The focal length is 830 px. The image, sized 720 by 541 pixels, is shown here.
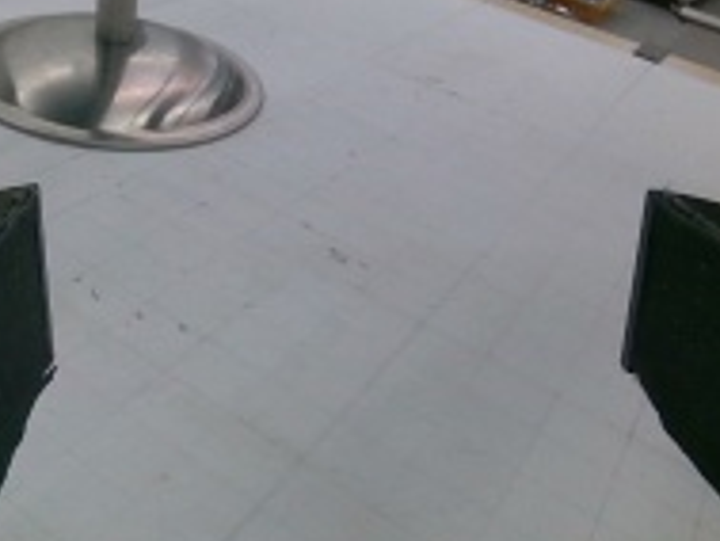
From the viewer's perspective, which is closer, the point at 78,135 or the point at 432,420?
the point at 432,420

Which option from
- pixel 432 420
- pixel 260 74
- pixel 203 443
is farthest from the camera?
pixel 260 74

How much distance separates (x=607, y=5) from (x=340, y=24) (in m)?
2.73

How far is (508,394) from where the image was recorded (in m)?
0.27

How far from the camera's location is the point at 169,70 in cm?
38.0

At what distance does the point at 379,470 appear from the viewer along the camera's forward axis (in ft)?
0.75

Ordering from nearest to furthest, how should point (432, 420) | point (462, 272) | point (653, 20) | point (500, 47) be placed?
point (432, 420), point (462, 272), point (500, 47), point (653, 20)

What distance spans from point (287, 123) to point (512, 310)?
0.14 m

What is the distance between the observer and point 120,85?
1.173 ft

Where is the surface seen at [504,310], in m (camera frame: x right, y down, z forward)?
(0.050, 0.013, 0.303)

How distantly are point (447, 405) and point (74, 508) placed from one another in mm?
113

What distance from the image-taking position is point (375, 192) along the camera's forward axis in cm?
35.0

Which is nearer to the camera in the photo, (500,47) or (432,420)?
(432,420)

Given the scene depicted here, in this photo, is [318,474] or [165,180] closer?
[318,474]

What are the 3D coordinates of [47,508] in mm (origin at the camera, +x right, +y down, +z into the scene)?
(-73, 56, 190)

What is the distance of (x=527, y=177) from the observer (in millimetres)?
394

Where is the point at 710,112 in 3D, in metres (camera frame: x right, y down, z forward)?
(0.214, -0.099, 0.531)

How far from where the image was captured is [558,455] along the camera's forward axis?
250 mm

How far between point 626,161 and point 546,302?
0.16 m

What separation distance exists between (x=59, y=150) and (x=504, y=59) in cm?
30.9

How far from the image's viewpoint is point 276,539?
0.20 metres

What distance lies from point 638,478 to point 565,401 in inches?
1.19

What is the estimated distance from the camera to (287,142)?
0.37m
